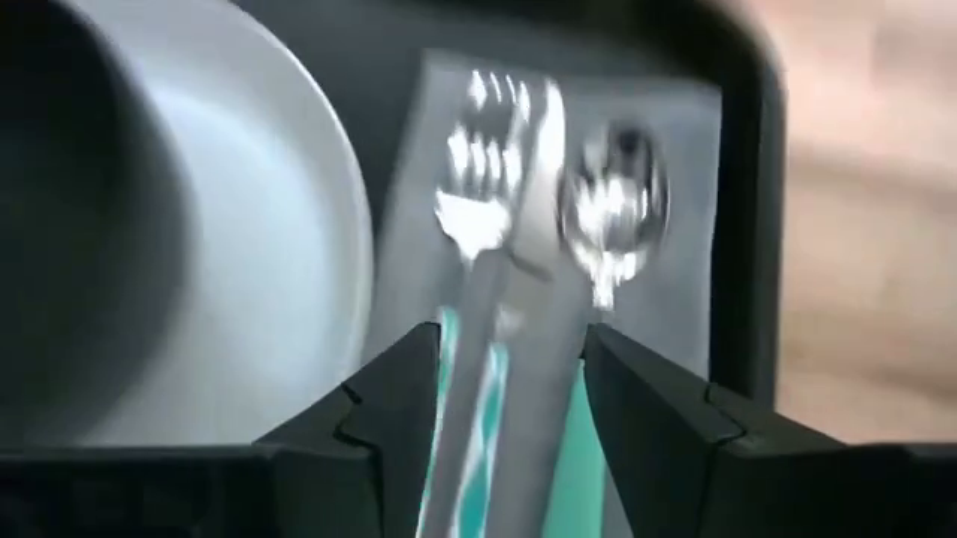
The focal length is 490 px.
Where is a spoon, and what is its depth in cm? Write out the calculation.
Pixel: (613, 208)
Endpoints: (563, 186), (660, 241)
Apparent span = √((660 - 563)² + (241 - 186)²) = 112 px
Actual span ≈ 4.0 cm
Distance = focal length · actual span / apparent span = 490 · 4.0 / 112 = 17.5 cm
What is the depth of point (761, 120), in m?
0.180
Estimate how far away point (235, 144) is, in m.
0.196
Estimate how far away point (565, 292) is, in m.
0.170
